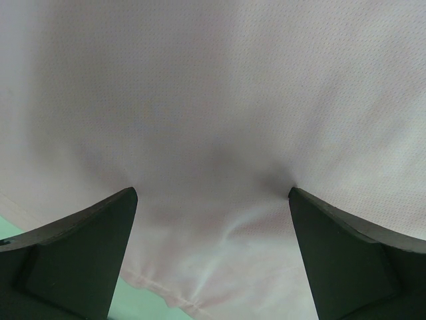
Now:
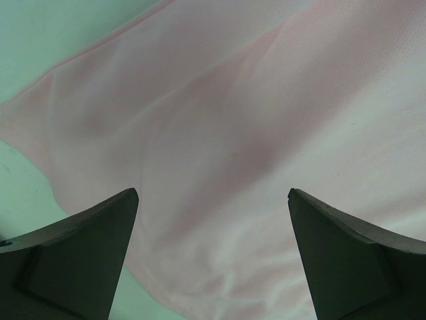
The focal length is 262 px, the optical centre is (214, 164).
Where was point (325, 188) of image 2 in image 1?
[298, 142]
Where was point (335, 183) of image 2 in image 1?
[310, 133]
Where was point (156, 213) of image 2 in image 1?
hidden
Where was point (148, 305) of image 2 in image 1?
[146, 303]
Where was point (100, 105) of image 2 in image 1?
out of view
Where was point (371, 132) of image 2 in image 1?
[344, 42]
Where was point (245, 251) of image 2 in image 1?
[223, 238]
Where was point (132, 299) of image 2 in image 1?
[128, 300]
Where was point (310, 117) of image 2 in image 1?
[242, 42]
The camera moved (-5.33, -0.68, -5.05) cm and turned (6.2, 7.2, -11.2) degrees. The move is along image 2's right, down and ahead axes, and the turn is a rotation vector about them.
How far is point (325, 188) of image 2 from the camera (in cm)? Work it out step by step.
In image 1: (298, 142)
Lens distortion: small
Corrected for the turn = (298, 142) rotated by (-6.2, -7.2, 11.2) degrees = (263, 184)
Parallax in x = 263 - 325 = -62 px
Pixels from centre = 263 - 214 = 49 px
Depth = (focal length * move right - pixels from centre * move ahead) / parallax = (262 * (-5.33) - 49 * (-5.05)) / (-62) = (-1396.46 - (-247.45)) / (-62) = -1149.01 / (-62) = 18.5 cm
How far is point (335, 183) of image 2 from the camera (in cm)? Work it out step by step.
In image 1: (310, 133)
Lens distortion: small
Corrected for the turn = (310, 133) rotated by (-6.2, -7.2, 11.2) degrees = (275, 177)
Parallax in x = 275 - 335 = -60 px
Pixels from centre = 275 - 214 = 61 px
Depth = (focal length * move right - pixels from centre * move ahead) / parallax = (262 * (-5.33) - 61 * (-5.05)) / (-60) = (-1396.46 - (-308.05)) / (-60) = -1088.41 / (-60) = 18.1 cm
